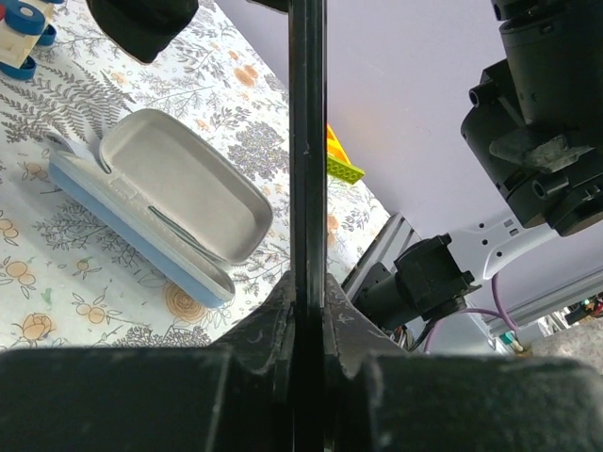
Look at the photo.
Operator: So how much further back is the spot at pixel column 489, row 50 than the spot at pixel column 596, row 204, then? Report lengths in centimeters.
Robot: Around 46.8 cm.
Operator: Is the spot at pixel column 519, row 304 nearer than 200 cm to the camera or not? Answer yes or no.
Robot: Yes.
Operator: Could you check if the spot at pixel column 448, row 103 is closer to the camera than 50 cm? Answer yes or no.
Robot: No.
Operator: For the spot at pixel column 545, row 26 and the spot at pixel column 102, row 314, whose distance to the camera is larger?
Robot: The spot at pixel column 102, row 314.
Operator: From this vantage point, how far off is the spot at pixel column 10, row 114? Report lengths in centimeters.
Robot: Around 34.9 cm.
Operator: In three-dimensional space, how far apart are the spot at pixel column 519, row 304 and the spot at pixel column 102, row 314? Report lengths in centimeters.
Robot: Around 74.0 cm.
